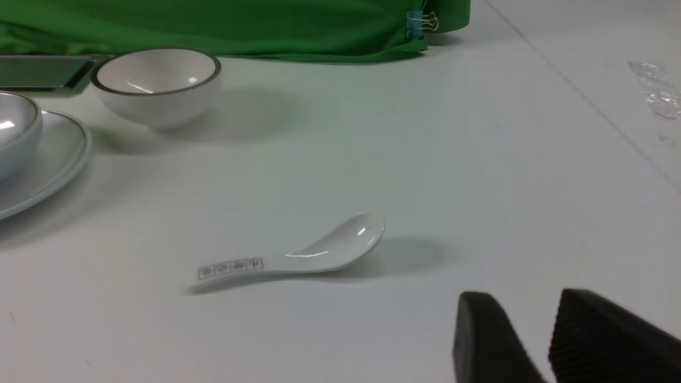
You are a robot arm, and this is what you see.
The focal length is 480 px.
Query: The point at (106, 71) is how far from the camera (inches)? Number only.
Result: 17.6
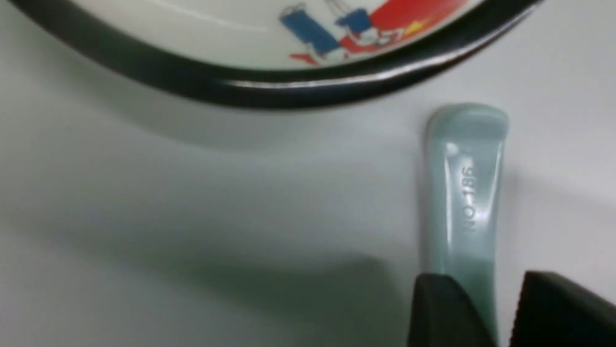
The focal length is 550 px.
Query: The point at (8, 104) is how far from the camera (inches)? Number only.
Result: 5.1
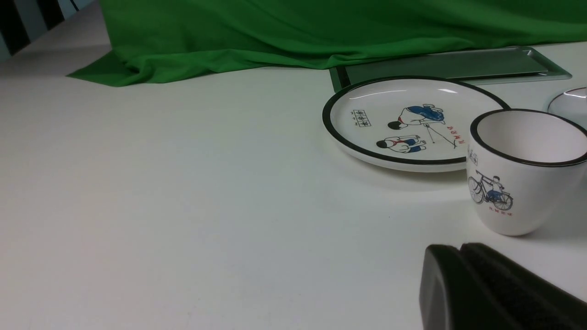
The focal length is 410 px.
Query: The point at (396, 187) is how far from the camera (inches)? Number only.
Result: 14.2
